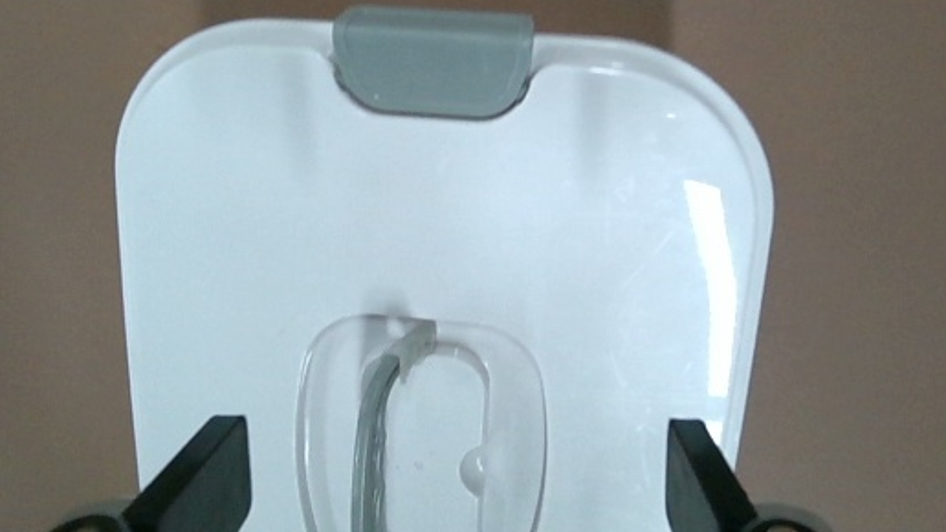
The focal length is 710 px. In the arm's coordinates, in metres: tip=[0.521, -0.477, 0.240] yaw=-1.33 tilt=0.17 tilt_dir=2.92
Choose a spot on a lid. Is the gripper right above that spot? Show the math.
Lid: pixel (499, 279)
Going straight down, the gripper lands at: (493, 299)
Gap right in the picture ≈ 0.002 m
Gap up in the picture ≈ 0.008 m
Picture right, in the arm's axes = (cos(yaw), sin(yaw)) = (cos(-1.33), sin(-1.33)) = (0.238, -0.971)
Picture up, in the arm's axes = (-sin(yaw), cos(yaw)) = (0.971, 0.238)
Move = gap right × picture right + gap up × picture up = 0.002 × (0.238, -0.971) + 0.008 × (0.971, 0.238) = (0.008, 0.000) m
Target = tip + move = (0.521, -0.477) + (0.008, 0.000) = (0.529, -0.477) m
Distance to move = √(0.008² + 0.000²) = 0.008 m
Lined up (within 0.02 m)? 0.008 < 0.02, so yes
